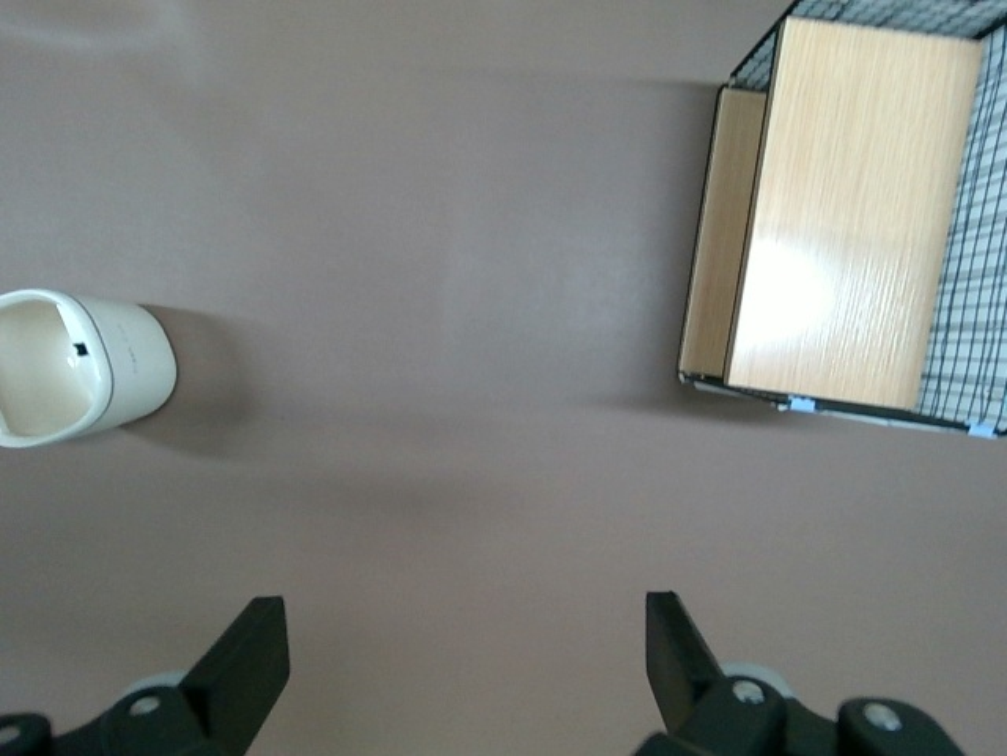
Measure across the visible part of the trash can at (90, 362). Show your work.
Actual size ≈ 11.6 cm
Edge pixels: (90, 300), (90, 432)
Size in pixels = 432 - 300 = 132 px
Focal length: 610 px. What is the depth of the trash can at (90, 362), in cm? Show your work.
Depth = focal length * actual size / size in pixels = 610 * 11.6 / 132 = 53.6 cm
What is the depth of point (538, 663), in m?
0.671
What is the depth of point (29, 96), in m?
0.620
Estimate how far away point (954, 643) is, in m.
0.664
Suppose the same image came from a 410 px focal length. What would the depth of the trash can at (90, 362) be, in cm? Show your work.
Depth = focal length * actual size / size in pixels = 410 * 11.6 / 132 = 36.0 cm
